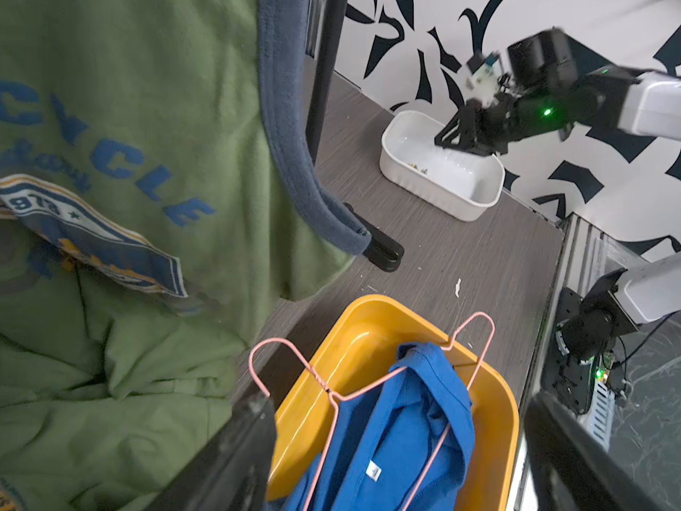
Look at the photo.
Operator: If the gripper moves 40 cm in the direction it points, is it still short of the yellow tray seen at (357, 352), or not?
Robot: no
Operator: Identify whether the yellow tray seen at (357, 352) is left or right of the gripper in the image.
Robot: Left, judging by the image.
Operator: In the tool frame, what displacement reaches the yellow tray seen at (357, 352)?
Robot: Move 4.9 cm left, 29.0 cm down and 29.1 cm forward.
